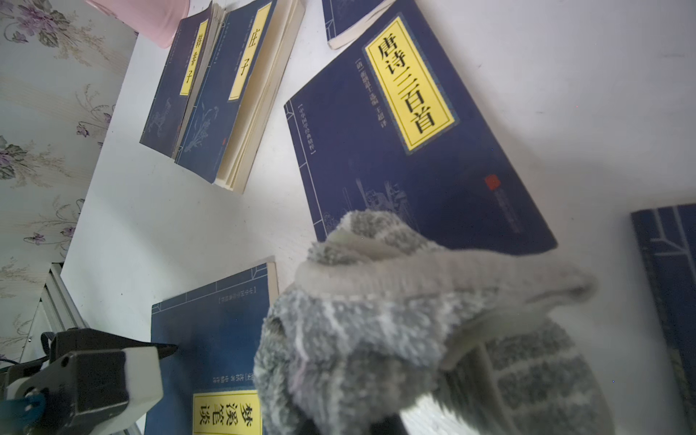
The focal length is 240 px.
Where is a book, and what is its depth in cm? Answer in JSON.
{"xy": [397, 147], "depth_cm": 16.5}
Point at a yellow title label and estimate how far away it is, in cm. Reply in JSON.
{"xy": [419, 107], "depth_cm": 16.2}
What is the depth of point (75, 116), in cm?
47.7
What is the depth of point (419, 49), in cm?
16.8
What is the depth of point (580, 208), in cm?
12.2
